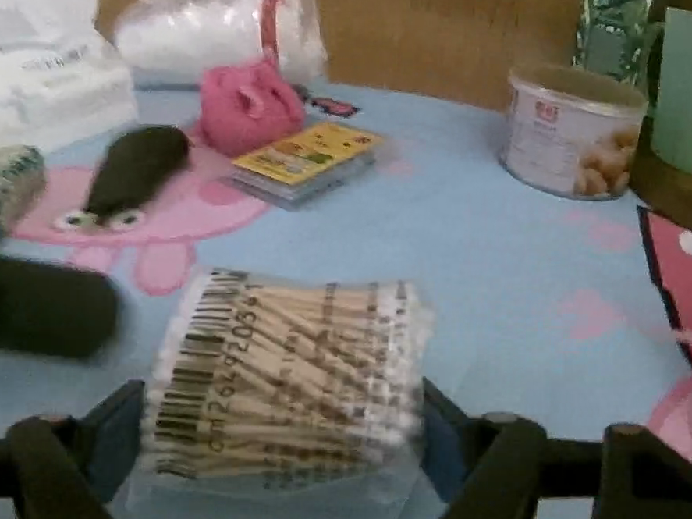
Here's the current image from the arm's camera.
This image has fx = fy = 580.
Where in the image can you see the pink plush? Answer: (250, 108)
